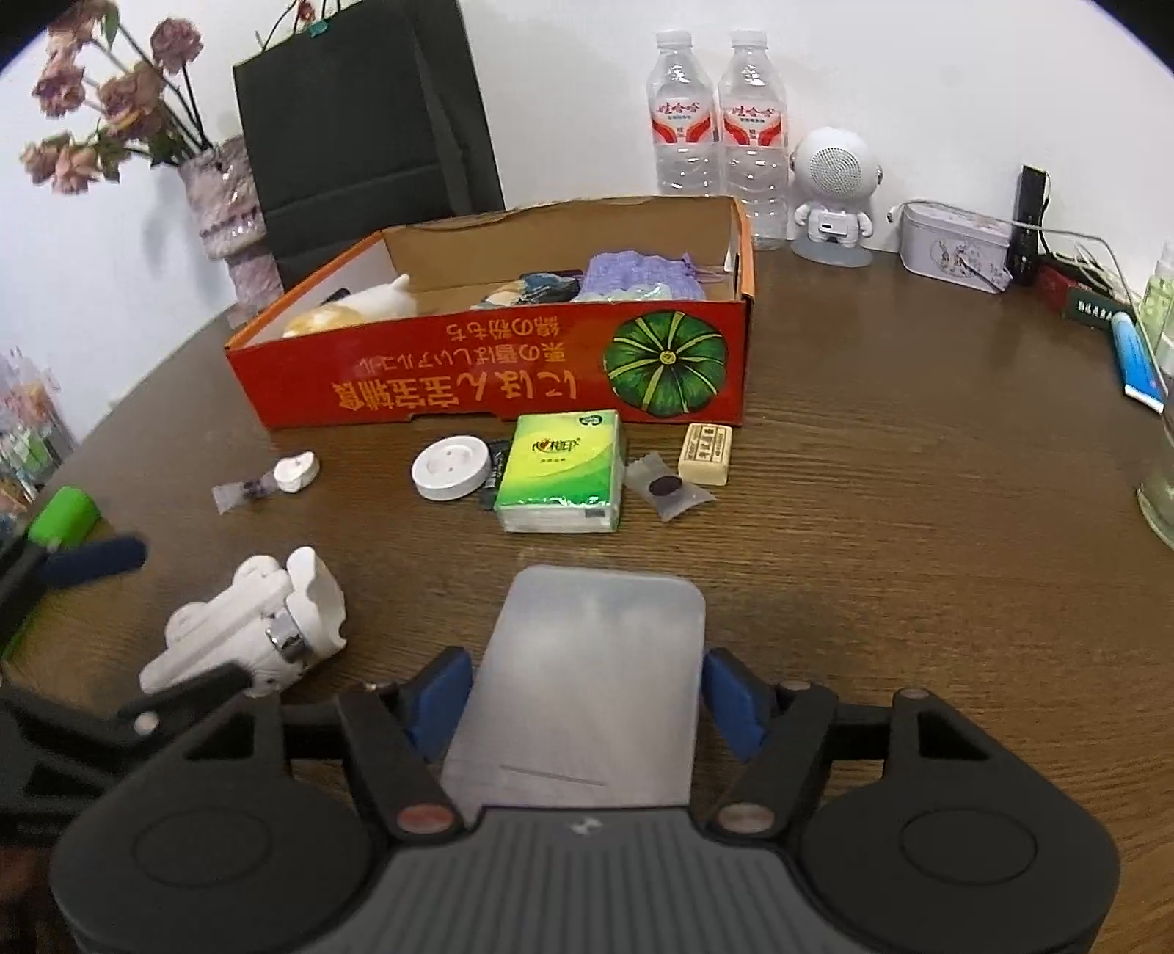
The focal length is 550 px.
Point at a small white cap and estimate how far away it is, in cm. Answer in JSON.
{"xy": [298, 472], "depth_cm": 28.5}
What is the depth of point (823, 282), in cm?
40.6
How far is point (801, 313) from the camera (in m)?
0.365
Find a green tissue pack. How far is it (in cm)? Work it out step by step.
Pixel: (562, 470)
Edges: (503, 471), (624, 471)
Span in the image = 624 - 503 = 121 px
True span ≈ 5.4 cm
Distance = focal length · true span / span in the image = 550 · 5.4 / 121 = 24.5 cm
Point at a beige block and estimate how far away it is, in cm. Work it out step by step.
Pixel: (706, 453)
Edges: (680, 452), (730, 457)
Span in the image = √((730 - 680)² + (457 - 452)²) = 50 px
True span ≈ 2.3 cm
Distance = focal length · true span / span in the image = 550 · 2.3 / 50 = 25.3 cm
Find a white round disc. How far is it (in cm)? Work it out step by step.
Pixel: (450, 468)
Edges: (411, 478), (490, 459)
Span in the image = √((490 - 411)² + (478 - 459)²) = 81 px
True span ≈ 4.2 cm
Distance = focal length · true span / span in the image = 550 · 4.2 / 81 = 28.5 cm
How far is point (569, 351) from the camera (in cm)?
25.7
